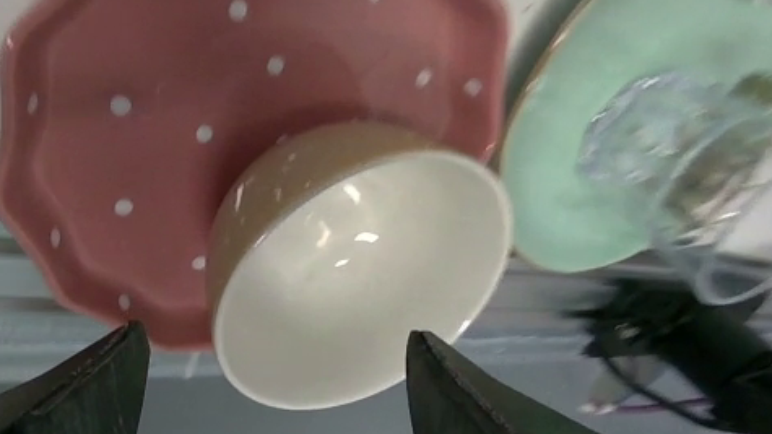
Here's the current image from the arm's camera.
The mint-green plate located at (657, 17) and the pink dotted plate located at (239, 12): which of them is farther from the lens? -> mint-green plate
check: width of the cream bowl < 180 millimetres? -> Yes.
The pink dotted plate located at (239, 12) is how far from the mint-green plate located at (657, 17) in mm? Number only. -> 198
